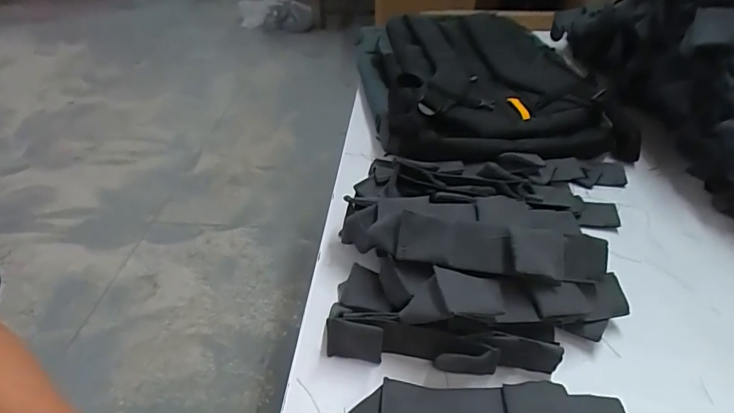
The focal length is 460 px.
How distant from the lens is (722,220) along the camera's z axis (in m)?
0.568

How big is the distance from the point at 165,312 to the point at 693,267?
1518mm

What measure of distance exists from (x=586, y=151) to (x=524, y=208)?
254mm

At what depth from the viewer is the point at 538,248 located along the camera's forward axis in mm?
413

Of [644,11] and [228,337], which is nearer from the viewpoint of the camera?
[644,11]

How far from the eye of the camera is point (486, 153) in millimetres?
619

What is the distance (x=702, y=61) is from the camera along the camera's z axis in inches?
21.24

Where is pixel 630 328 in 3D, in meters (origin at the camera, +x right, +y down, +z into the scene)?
(0.251, 0.116, 0.437)

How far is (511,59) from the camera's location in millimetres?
867

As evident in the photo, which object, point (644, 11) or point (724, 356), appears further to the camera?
point (644, 11)

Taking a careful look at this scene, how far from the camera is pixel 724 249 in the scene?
1.736 ft

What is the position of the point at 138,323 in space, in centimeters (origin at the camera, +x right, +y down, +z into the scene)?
(-76.5, 39.3, 153.3)

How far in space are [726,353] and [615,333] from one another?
4.12 inches

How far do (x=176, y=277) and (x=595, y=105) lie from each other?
1534 millimetres

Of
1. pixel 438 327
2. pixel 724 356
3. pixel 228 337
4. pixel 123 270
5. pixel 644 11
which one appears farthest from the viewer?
pixel 123 270

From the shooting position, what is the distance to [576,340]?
0.420m

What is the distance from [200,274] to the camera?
67.37 inches

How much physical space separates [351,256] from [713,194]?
1.508 ft

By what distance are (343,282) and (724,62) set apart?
487 mm

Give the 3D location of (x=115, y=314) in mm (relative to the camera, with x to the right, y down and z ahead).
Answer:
(-872, 374, 1589)

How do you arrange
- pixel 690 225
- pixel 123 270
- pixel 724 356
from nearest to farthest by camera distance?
pixel 724 356 < pixel 690 225 < pixel 123 270

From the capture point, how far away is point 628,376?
40.4 centimetres

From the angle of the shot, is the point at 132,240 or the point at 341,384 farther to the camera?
the point at 132,240
